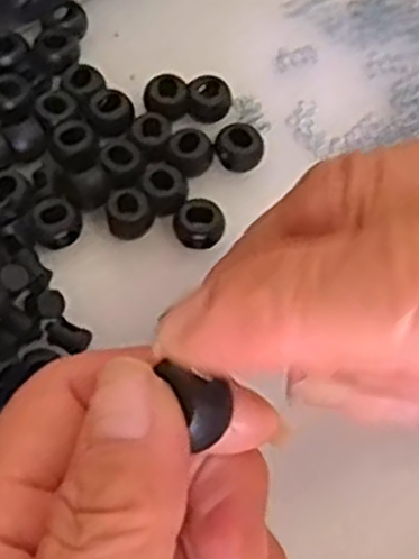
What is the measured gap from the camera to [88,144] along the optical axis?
1.113 ft

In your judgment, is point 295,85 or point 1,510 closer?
point 1,510

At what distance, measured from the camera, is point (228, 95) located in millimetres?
361

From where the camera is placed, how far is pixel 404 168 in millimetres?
131

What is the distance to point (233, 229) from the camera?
0.338 metres

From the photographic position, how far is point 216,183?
348 millimetres

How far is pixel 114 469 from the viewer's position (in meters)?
0.150

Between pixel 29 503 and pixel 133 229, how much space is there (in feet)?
0.598

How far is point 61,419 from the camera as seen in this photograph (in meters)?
0.169

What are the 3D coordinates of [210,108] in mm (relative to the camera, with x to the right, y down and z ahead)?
(0, -70, 357)

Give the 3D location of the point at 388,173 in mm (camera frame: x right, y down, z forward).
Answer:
(27, -16, 132)

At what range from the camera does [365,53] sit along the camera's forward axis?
1.259 feet

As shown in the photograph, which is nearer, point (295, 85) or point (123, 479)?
point (123, 479)

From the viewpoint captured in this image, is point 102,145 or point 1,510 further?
point 102,145

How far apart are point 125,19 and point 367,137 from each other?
12.1 centimetres

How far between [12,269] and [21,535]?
0.167 m

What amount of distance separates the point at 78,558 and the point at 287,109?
257 mm

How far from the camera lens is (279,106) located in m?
0.363

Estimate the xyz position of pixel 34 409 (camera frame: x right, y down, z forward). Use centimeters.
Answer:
(-3.4, 2.5, 17.1)

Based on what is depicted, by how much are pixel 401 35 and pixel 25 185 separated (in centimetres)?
18.2

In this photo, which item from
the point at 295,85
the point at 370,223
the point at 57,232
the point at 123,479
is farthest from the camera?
the point at 295,85

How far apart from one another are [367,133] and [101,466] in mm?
243

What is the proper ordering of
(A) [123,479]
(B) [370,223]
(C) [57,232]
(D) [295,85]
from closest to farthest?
(B) [370,223] < (A) [123,479] < (C) [57,232] < (D) [295,85]
